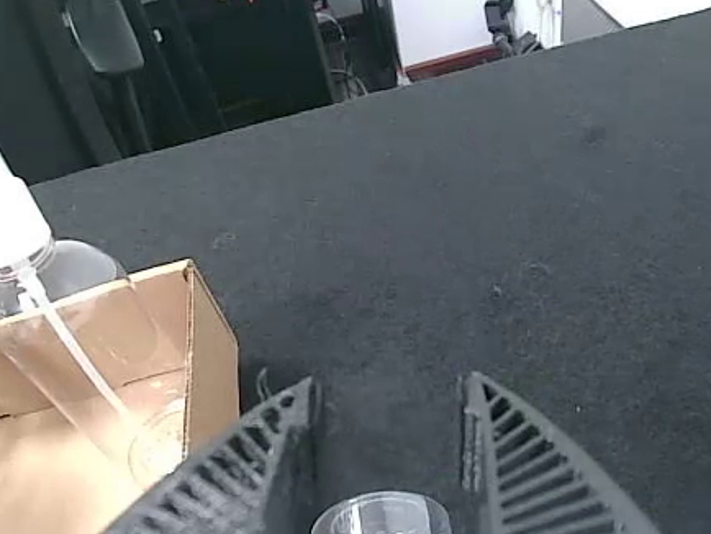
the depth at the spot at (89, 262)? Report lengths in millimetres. Estimated at 209 millimetres.
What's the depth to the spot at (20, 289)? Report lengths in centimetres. About 19.9 centimetres from the camera.
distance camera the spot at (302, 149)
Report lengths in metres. The camera is 0.392 metres from the spot at (302, 149).
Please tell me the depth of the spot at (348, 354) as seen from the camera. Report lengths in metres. I'd say 0.289 metres.
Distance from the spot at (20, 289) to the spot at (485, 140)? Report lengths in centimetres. approx 23.1 centimetres
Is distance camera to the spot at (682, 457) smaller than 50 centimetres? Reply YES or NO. YES.
